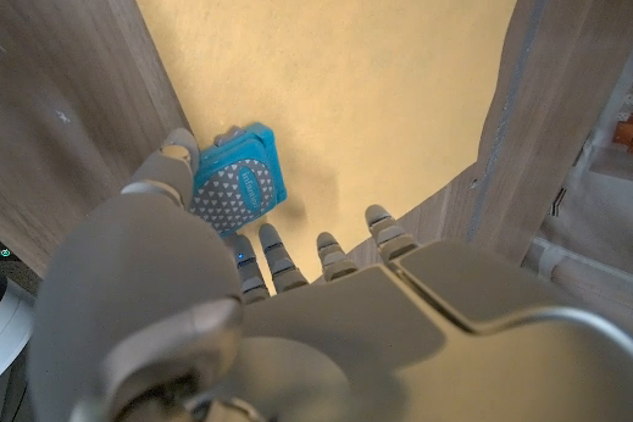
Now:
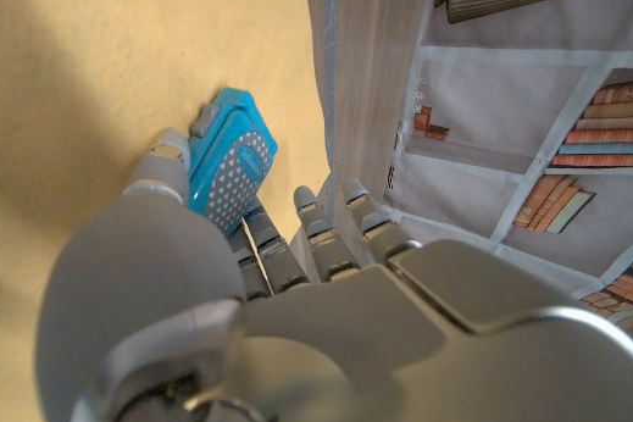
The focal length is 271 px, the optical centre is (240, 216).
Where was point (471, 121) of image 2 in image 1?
out of view
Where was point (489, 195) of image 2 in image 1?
out of view
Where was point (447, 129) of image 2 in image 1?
out of view
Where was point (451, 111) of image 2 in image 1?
out of view
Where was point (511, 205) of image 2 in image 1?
out of view
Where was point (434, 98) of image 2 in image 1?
out of view
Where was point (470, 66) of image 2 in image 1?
out of view
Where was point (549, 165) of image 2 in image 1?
out of view
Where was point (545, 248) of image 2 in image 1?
out of view
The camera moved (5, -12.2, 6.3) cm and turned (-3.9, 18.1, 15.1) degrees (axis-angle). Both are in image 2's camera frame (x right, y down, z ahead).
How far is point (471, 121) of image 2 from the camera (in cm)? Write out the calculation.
Same point in image 1: out of view, so can't triangulate
Depth by eye ≈ 44.5 cm
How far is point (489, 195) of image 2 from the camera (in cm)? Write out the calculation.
Same point in image 1: out of view, so can't triangulate
Depth by eye ≈ 51.4 cm
